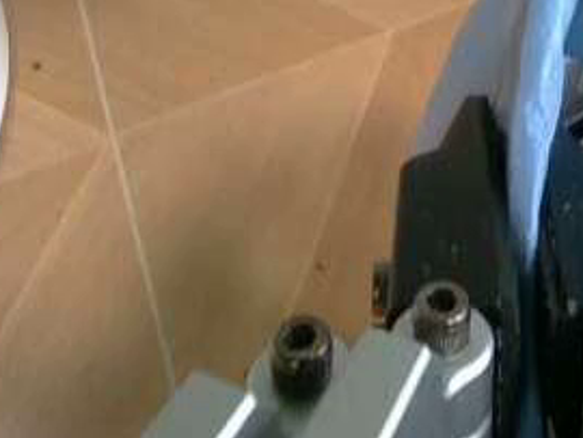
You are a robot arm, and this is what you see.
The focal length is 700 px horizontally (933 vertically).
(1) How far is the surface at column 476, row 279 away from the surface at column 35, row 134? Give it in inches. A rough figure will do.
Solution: 17 in
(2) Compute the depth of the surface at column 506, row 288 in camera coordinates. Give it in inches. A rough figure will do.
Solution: 4 in
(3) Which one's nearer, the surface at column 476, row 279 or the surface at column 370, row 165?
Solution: the surface at column 476, row 279
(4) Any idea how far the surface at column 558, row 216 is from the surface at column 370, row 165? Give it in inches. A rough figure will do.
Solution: 15 in
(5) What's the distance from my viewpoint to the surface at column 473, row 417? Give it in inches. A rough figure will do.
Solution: 3 in
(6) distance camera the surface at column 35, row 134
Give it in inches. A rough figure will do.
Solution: 19 in
